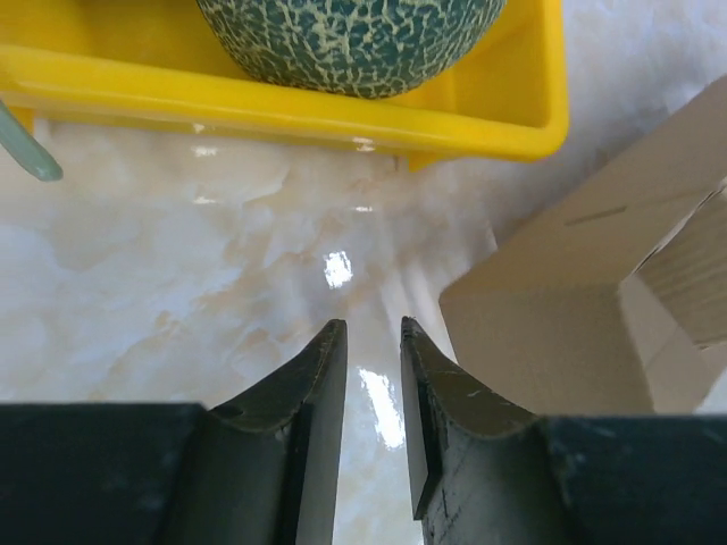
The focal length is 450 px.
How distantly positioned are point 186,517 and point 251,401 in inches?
1.98

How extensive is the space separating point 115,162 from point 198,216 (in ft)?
0.117

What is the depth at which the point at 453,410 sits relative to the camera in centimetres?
7.4

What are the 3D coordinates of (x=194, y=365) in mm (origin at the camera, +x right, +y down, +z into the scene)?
(-69, 37, 176)

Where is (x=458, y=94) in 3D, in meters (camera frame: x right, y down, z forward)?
(0.046, -0.093, 0.230)

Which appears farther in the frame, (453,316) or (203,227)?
(453,316)

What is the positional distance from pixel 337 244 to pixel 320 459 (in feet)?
0.457

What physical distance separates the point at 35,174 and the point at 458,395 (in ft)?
0.335

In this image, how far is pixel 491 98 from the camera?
0.210 m

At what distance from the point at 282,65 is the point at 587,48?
0.245m

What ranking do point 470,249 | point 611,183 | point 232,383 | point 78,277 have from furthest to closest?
point 470,249 → point 611,183 → point 232,383 → point 78,277

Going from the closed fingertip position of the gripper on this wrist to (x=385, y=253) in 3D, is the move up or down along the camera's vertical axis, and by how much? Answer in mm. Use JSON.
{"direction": "up", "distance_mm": 29}

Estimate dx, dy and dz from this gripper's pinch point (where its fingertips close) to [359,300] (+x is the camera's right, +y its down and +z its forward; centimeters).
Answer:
(-0.6, -0.6, 5.9)

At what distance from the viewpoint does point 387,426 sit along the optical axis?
0.689 ft

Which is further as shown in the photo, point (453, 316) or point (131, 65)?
point (453, 316)

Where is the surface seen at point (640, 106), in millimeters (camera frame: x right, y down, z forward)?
(190, -118, 309)

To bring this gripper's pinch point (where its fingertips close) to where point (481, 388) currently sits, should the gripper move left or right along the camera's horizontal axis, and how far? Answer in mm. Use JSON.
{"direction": "right", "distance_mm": 21}

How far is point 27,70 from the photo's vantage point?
0.350 feet

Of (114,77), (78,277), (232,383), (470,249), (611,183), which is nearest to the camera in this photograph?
(114,77)

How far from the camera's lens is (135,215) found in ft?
0.559

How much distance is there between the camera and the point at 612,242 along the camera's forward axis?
0.150 m

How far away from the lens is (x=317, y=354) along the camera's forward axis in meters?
0.109

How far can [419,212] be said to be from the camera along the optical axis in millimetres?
225

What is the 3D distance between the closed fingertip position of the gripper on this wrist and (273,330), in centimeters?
5.9

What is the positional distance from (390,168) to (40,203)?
14.5cm

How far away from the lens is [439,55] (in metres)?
0.138

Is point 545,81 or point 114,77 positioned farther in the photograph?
point 545,81
